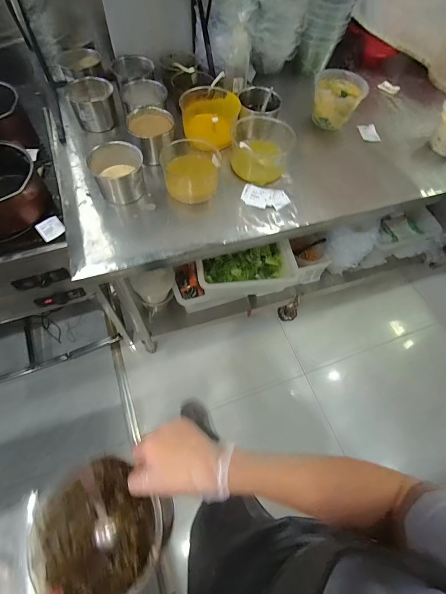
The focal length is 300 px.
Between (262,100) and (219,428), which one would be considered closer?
(262,100)

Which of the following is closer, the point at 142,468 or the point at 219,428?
the point at 142,468

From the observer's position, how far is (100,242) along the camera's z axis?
0.747 metres

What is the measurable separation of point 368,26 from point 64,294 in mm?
1464

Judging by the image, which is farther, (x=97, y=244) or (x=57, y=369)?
(x=57, y=369)

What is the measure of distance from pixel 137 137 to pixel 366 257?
118.7cm

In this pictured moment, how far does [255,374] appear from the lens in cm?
153.5

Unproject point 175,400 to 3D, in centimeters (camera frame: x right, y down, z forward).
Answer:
(-23.1, 50.7, 145.3)

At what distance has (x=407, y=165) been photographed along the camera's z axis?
111.0 centimetres

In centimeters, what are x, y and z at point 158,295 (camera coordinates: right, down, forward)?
(-26.6, -0.5, 123.4)

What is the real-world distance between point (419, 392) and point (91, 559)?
5.760 ft

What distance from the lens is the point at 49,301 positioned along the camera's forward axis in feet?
3.098

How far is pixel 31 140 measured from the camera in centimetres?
94.3

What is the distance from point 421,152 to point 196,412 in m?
1.244

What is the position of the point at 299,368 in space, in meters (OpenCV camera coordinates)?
(0.372, 0.351, 1.457)

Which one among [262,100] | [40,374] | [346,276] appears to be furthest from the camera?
[346,276]

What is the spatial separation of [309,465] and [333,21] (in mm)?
1426

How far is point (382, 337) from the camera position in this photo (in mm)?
1785

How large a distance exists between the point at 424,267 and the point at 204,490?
1.835m

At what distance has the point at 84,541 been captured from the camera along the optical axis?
33.8 cm

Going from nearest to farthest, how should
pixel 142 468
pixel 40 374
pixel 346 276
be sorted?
pixel 142 468 < pixel 40 374 < pixel 346 276

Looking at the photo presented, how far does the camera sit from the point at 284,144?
902mm

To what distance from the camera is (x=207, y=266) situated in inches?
46.72
